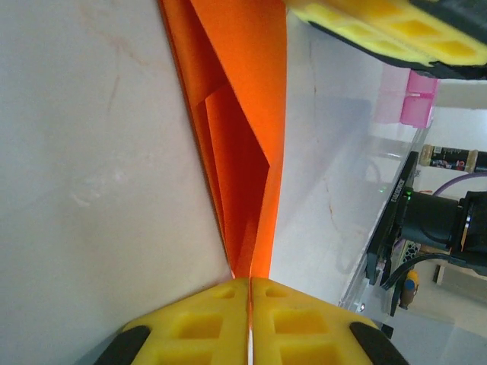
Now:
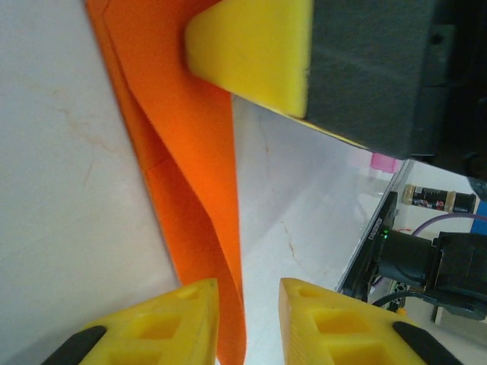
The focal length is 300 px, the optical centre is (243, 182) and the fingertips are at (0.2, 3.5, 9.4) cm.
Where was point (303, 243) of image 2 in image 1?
[341, 205]
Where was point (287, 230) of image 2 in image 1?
[328, 190]
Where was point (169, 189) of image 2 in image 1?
[221, 127]
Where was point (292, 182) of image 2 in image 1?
[335, 133]
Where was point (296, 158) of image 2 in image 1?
[340, 105]
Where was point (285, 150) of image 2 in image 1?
[331, 93]
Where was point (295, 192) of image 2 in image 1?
[337, 146]
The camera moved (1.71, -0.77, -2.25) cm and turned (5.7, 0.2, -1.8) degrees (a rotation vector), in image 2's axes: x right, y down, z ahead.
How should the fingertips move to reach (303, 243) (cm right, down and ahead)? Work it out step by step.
Same point in image 1: (341, 205)
Lens distortion: small
With the camera's turn undone = (341, 205) rotated by (-5.7, -0.2, 1.8) degrees = (340, 238)
Shift in x = 340 - 303 = 37 px
Pixels from centre = 340 - 243 = 97 px
Depth = (focal length * move right - pixels from centre * move ahead) / shift = (300 * 1.71 - 97 * (-2.25)) / 37 = (513 - (-218.25)) / 37 = 731.25 / 37 = 19.8 cm
Right of the camera = (x - centre x) * depth / focal length = (303 - 243) * 19.8 / 300 = 4.0 cm
Down from the camera = (y - centre y) * depth / focal length = (243 - 182) * 19.8 / 300 = 4.0 cm
Offset = (right, down, depth) - fingertips = (4.0, 4.0, 19.8) - (0.2, 3.5, 9.4) = (3.8, 0.5, 10.4) cm
If I closed now, would that point be between the fingertips? no
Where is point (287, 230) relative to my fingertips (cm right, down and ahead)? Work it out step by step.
Same point in image 1: (328, 190)
Lens distortion: small
With the camera's turn undone = (328, 190) rotated by (-5.7, -0.2, 1.8) degrees = (327, 223)
Shift in x = 327 - 287 = 40 px
Pixels from centre = 327 - 243 = 84 px
Depth = (focal length * move right - pixels from centre * move ahead) / shift = (300 * 1.71 - 84 * (-2.25)) / 40 = (513 - (-189)) / 40 = 702 / 40 = 17.6 cm
Right of the camera = (x - centre x) * depth / focal length = (287 - 243) * 17.6 / 300 = 2.6 cm
Down from the camera = (y - centre y) * depth / focal length = (230 - 182) * 17.6 / 300 = 2.8 cm
Offset = (right, down, depth) - fingertips = (2.6, 2.8, 17.6) - (0.2, 3.5, 9.4) = (2.4, -0.7, 8.2) cm
If I closed now, would that point be between the fingertips? no
